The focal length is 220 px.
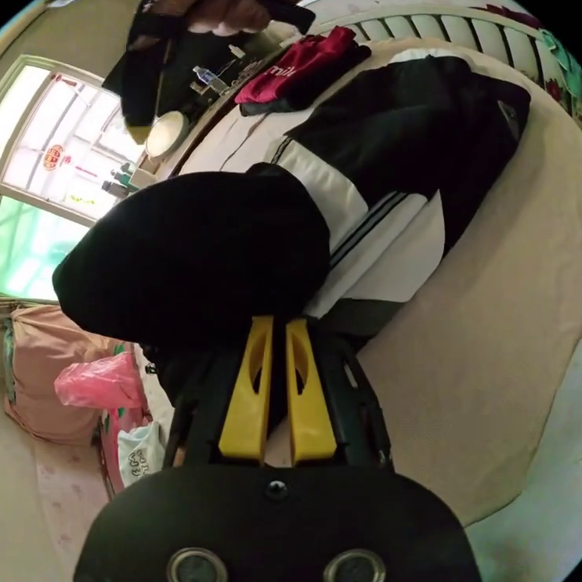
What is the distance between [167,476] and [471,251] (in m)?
0.265

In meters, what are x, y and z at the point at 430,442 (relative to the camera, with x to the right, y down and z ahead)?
(0.128, 0.129, 0.142)

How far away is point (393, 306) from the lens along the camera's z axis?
0.196 metres

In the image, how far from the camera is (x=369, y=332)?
20.0 cm

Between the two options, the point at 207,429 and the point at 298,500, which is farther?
the point at 207,429

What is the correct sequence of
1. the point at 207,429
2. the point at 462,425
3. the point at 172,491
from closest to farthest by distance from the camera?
the point at 172,491 → the point at 207,429 → the point at 462,425

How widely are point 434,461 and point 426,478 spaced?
0.062ft

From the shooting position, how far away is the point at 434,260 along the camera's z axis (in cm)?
18.4

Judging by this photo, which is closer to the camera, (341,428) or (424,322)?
(341,428)

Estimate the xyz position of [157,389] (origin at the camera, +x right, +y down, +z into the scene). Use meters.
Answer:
(-0.324, 0.230, 0.433)

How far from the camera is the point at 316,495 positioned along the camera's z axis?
0.126ft

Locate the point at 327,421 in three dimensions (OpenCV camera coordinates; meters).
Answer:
(0.013, 0.043, 0.065)

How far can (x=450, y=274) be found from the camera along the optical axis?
0.596ft

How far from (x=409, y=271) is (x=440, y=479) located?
0.644ft

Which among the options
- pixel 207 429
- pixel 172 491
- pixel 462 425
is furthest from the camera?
pixel 462 425

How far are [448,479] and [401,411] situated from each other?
0.277ft

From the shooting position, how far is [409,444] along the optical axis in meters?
0.152

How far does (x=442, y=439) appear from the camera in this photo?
13.7cm

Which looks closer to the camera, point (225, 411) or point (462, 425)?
point (225, 411)

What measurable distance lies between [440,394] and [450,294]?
0.091m

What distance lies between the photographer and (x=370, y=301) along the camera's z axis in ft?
0.649

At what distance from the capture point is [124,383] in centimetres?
65.4

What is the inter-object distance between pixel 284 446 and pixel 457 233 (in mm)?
297
